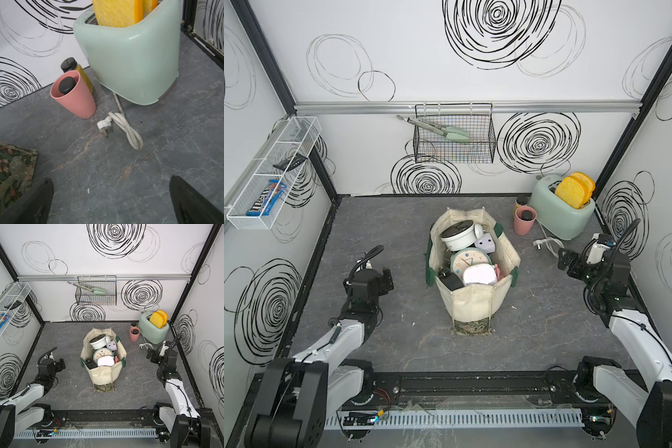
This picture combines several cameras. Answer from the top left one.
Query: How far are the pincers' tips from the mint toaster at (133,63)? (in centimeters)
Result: 17.1 centimeters
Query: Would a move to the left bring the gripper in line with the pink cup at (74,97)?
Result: Yes
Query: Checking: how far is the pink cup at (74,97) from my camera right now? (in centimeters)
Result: 26.7 centimeters
